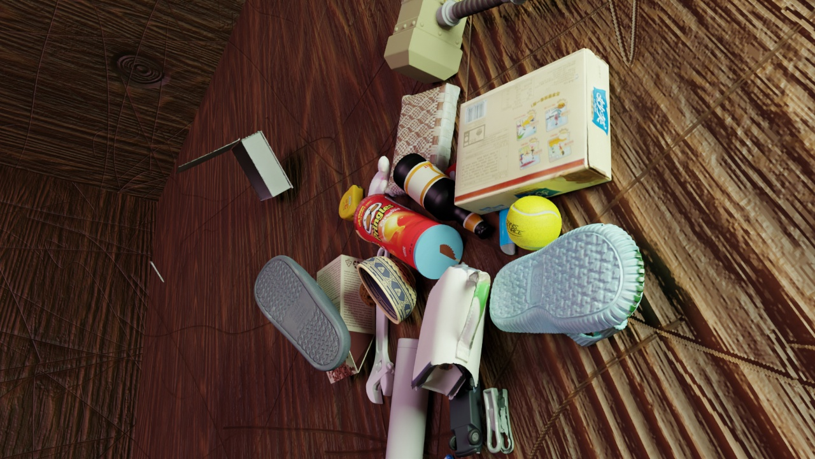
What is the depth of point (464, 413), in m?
0.73
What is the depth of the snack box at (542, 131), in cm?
74.1
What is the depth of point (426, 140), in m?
0.96
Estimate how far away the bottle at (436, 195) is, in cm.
85.8
